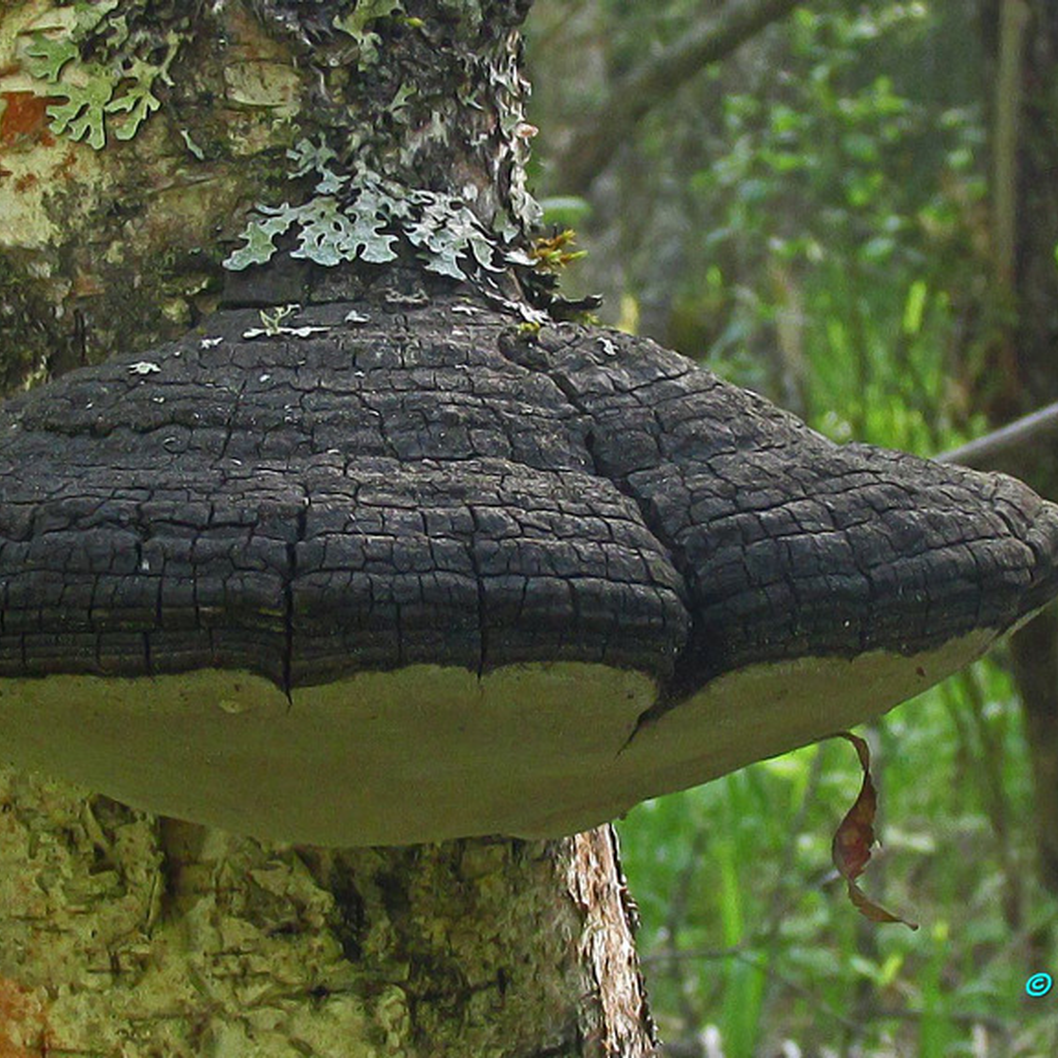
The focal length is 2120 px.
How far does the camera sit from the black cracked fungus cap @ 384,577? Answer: 0.299 m.
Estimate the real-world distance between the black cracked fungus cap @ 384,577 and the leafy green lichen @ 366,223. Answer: 0.105 m.
